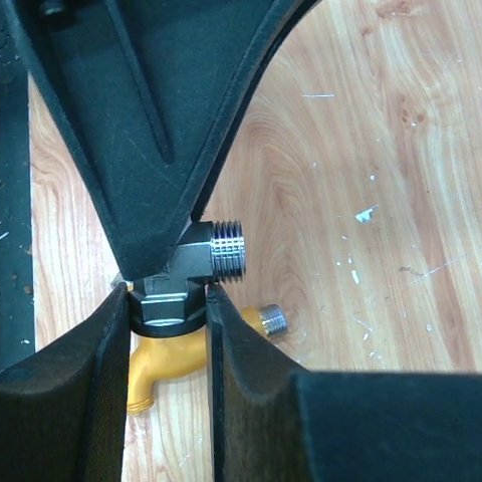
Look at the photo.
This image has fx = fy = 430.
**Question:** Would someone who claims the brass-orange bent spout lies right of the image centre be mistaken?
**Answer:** Yes

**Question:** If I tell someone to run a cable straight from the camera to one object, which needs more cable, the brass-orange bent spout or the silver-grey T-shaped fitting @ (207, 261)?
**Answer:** The brass-orange bent spout

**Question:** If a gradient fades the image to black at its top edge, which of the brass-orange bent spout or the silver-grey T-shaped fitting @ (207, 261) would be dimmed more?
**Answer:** The silver-grey T-shaped fitting

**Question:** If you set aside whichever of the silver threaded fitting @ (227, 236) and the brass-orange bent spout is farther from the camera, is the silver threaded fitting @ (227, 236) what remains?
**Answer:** Yes

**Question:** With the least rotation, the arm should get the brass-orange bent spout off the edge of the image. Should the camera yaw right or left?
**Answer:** Right

